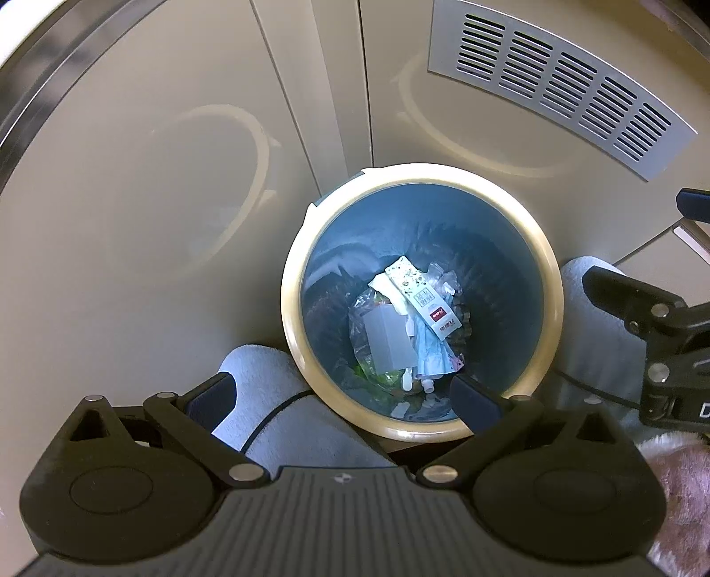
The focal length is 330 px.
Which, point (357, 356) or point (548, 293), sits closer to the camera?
point (548, 293)

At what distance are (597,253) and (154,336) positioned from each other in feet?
1.596

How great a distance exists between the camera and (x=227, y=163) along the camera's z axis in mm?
223

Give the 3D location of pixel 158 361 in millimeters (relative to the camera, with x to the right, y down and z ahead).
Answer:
(-152, 52, 231)

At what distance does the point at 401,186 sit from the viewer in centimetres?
35.2

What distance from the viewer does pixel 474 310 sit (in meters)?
0.455

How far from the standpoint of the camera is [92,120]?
0.105m

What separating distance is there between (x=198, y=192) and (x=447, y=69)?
0.228 metres

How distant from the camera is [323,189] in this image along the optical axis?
40.9 centimetres

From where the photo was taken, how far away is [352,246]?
16.31 inches

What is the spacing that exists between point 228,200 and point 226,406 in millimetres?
178

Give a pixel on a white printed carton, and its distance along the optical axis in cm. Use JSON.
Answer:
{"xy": [422, 302], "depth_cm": 44.7}

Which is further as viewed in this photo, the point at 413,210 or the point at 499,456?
the point at 413,210

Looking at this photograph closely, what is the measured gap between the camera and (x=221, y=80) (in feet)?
0.562

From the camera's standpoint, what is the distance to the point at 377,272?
505 mm

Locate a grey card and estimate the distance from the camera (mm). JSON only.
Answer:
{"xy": [386, 339], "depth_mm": 465}

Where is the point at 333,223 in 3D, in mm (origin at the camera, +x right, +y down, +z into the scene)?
(-14, -77, 341)

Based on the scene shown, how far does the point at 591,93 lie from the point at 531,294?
21.4 centimetres

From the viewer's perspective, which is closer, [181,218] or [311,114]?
[181,218]
